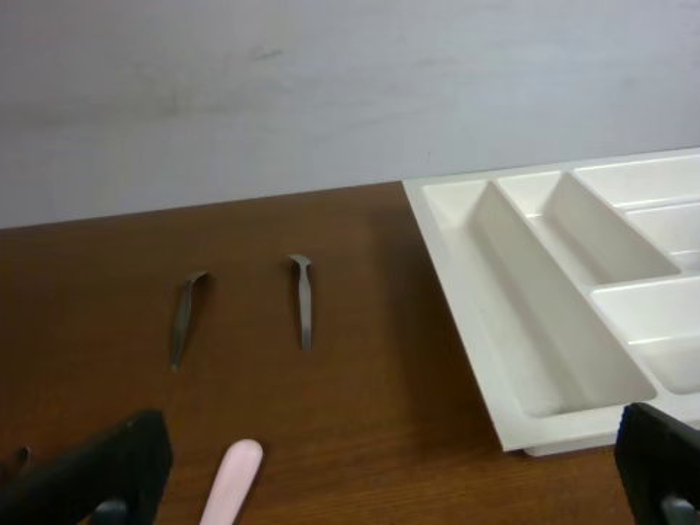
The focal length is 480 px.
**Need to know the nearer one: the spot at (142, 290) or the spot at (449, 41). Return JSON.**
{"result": "spot at (142, 290)"}

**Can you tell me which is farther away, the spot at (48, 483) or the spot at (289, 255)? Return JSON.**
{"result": "spot at (289, 255)"}

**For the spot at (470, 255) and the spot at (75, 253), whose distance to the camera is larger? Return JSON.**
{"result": "spot at (75, 253)"}

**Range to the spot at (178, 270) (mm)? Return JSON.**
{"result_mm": 490}

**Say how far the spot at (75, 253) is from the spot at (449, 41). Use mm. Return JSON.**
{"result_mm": 484}

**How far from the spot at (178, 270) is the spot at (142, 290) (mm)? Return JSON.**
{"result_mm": 40}

